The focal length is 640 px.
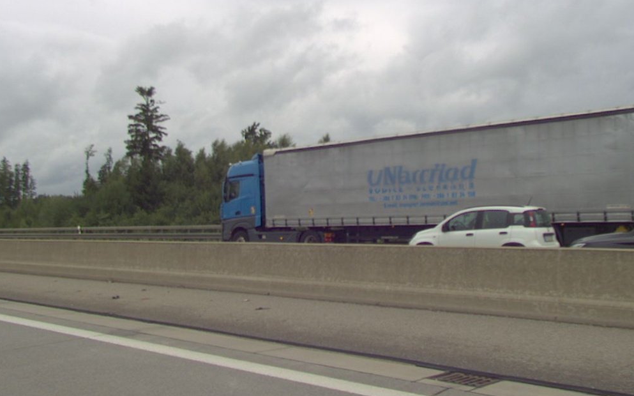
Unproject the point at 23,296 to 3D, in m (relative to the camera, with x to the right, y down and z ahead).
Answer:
(-6.14, 2.00, 13.16)

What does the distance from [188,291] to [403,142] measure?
10.3m

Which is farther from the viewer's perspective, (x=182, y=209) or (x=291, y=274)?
(x=182, y=209)

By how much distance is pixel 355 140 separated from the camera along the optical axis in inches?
855

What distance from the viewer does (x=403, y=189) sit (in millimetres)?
20585

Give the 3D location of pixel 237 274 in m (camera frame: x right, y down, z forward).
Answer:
(-1.48, 1.38, 11.72)

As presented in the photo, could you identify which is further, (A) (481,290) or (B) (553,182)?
(B) (553,182)

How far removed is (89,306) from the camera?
451 inches

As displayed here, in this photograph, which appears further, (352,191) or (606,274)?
(352,191)

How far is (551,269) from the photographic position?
8083 millimetres

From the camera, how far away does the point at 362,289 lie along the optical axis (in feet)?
32.2

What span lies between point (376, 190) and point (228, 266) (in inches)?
402

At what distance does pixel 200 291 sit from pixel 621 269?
7.50 meters

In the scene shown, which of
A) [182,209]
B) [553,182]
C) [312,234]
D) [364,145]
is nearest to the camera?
[553,182]

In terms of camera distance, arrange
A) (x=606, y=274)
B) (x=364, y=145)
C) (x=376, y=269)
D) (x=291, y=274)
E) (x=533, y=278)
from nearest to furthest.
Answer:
(x=606, y=274)
(x=533, y=278)
(x=376, y=269)
(x=291, y=274)
(x=364, y=145)

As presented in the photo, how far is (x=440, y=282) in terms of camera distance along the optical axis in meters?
8.99

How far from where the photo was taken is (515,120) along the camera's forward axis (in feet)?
59.7

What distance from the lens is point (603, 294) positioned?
7.60 m

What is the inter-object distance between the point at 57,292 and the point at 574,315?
10313mm

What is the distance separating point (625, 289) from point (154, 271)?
916 cm

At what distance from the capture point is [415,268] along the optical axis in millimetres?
9330

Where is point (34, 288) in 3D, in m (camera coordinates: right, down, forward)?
(-6.45, 2.01, 14.34)

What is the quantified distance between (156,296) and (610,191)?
11675mm
